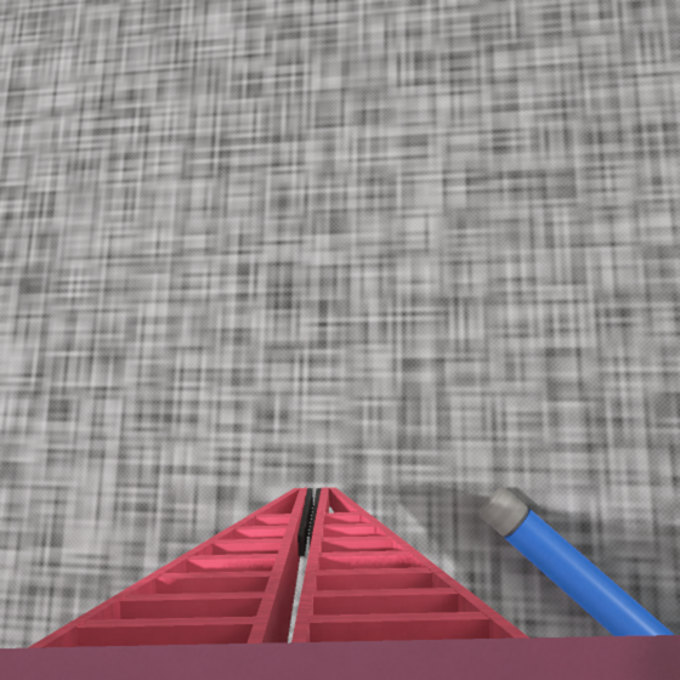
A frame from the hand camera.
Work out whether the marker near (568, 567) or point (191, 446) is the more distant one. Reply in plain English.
I'd go with point (191, 446).
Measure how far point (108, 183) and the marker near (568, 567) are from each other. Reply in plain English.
19.7 cm or so.
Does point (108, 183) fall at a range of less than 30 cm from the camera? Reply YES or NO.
YES
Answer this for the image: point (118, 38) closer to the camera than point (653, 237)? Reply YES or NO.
NO
